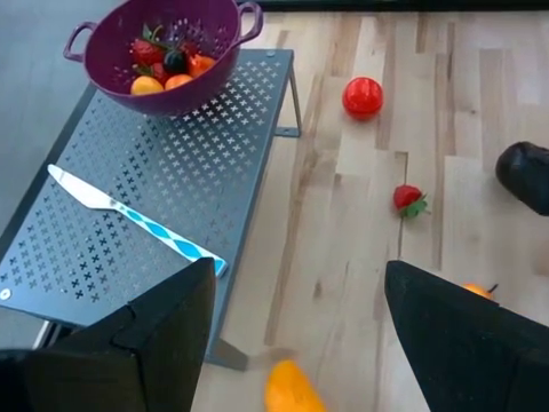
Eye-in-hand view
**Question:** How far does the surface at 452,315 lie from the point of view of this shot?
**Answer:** About 7.5 cm.

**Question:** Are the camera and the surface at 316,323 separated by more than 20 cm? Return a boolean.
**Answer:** True

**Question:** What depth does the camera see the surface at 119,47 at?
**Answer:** It's roughly 37.5 cm from the lens.

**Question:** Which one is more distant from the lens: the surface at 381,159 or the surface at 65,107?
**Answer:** The surface at 65,107, I'd say.

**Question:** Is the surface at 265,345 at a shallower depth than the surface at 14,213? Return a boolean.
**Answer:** True

